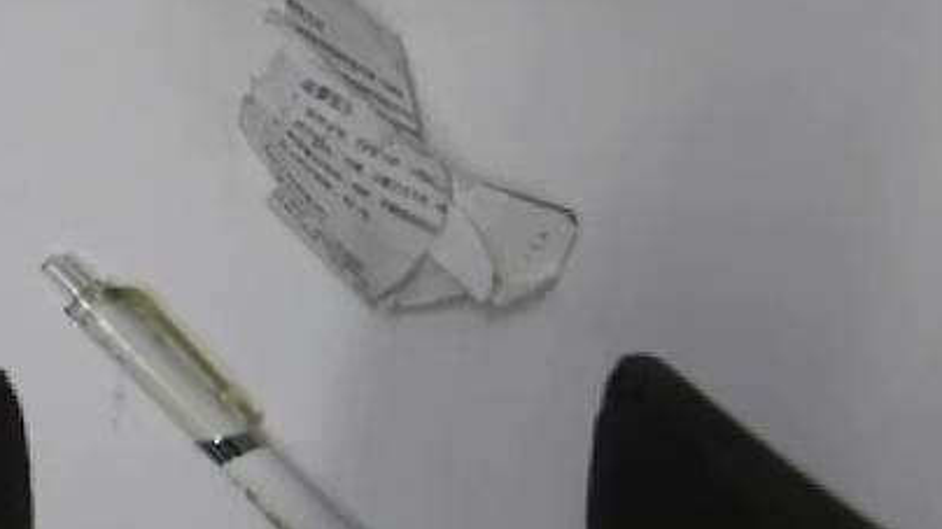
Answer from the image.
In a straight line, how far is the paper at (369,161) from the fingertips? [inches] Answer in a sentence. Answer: The separation between the fingertips and the paper at (369,161) measures 4.5 inches.
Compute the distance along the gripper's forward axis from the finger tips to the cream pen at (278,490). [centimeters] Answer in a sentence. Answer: Along the tool axis, the cream pen at (278,490) sits beyond the tool tip by 10.4 centimeters.
